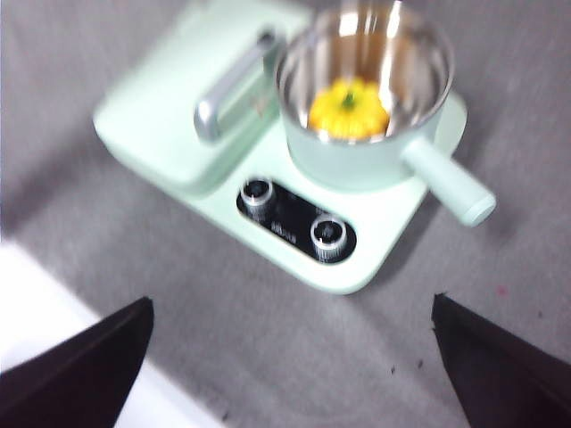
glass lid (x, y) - Glass lid not visible
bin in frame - No
closest to lens, point (486, 408) or point (319, 275) - Point (486, 408)
yellow pumpkin position in the image - (348, 107)
